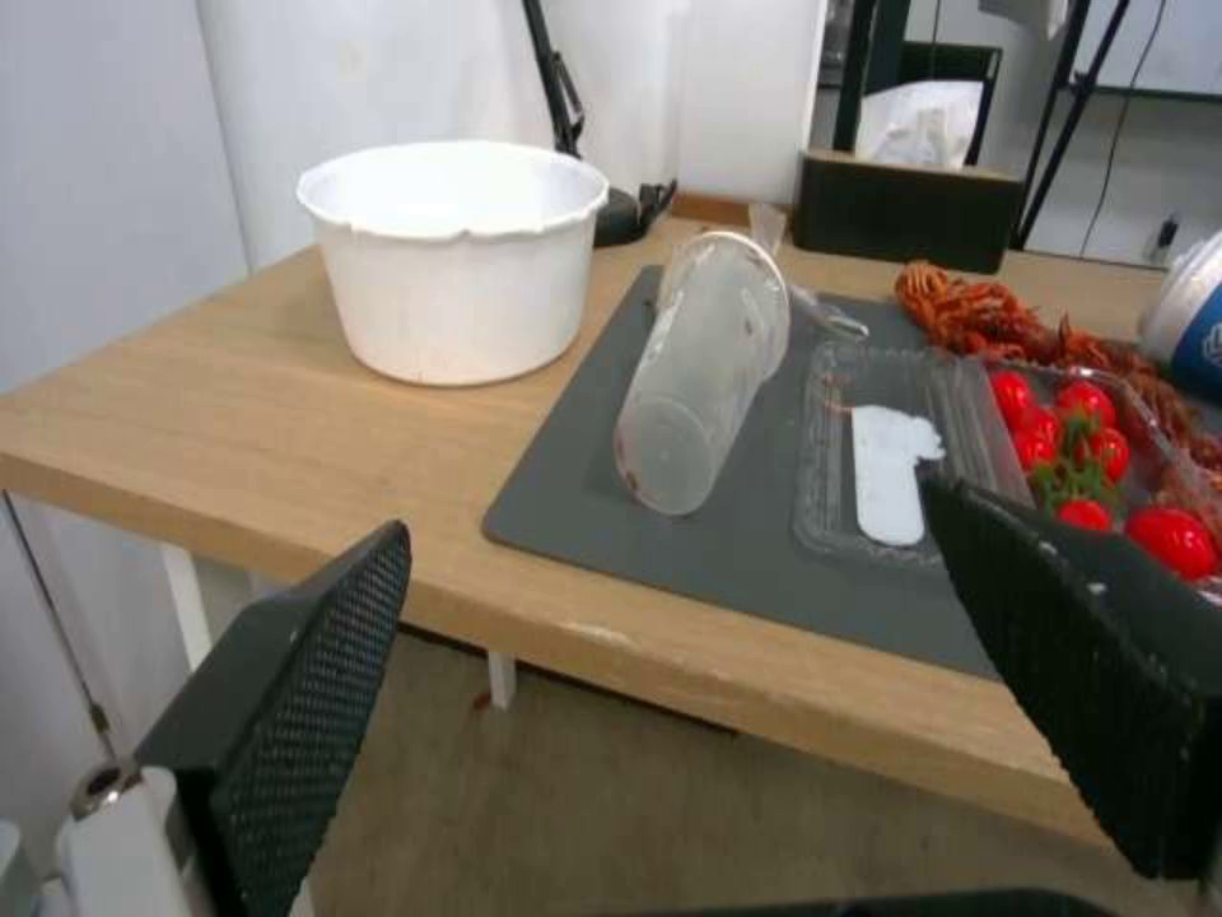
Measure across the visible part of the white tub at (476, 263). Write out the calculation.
True size ≈ 17.9 cm
Opposite edges: (326, 263), (588, 263)
Size in pixels = 588 − 326 = 262 px
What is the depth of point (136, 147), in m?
0.857
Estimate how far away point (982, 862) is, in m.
1.040
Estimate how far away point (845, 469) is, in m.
0.375
